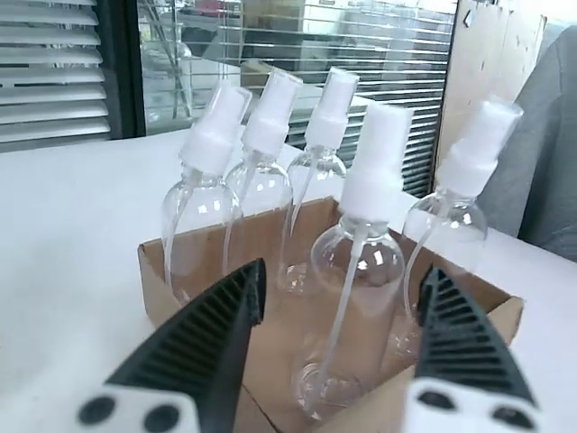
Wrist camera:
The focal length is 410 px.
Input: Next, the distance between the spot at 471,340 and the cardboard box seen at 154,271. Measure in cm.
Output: 17.2 centimetres
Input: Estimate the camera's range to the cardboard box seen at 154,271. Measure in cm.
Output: 21.8 centimetres
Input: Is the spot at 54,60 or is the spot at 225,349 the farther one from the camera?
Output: The spot at 54,60
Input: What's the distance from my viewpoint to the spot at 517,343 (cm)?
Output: 27.3 centimetres
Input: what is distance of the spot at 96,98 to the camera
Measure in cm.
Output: 57.3 centimetres
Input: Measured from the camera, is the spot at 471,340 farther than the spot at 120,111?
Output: No
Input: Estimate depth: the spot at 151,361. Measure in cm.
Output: 8.8 centimetres
